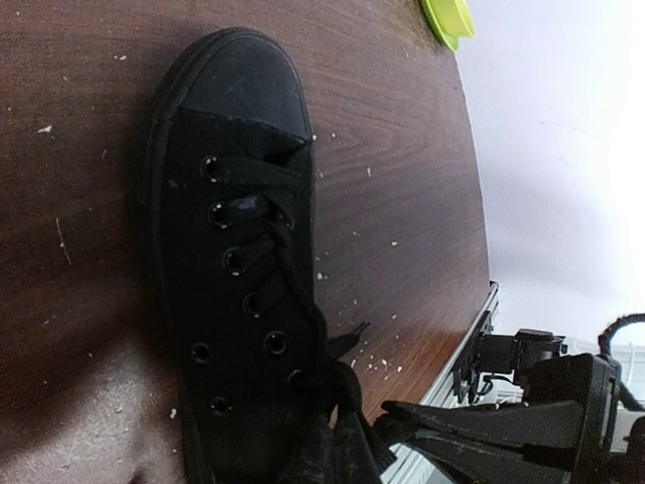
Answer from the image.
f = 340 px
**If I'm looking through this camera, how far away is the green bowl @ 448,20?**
The green bowl @ 448,20 sits about 40.7 centimeters away.

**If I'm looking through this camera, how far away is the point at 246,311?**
The point at 246,311 sits about 11.2 centimeters away.

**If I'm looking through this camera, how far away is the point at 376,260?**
The point at 376,260 sits about 27.1 centimeters away.

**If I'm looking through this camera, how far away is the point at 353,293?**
The point at 353,293 sits about 24.5 centimeters away.

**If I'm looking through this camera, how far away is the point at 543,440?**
The point at 543,440 sits about 9.7 centimeters away.

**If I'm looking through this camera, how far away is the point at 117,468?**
The point at 117,468 sits about 10.6 centimeters away.

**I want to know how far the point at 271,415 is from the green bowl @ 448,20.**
They're about 54.0 centimeters apart.

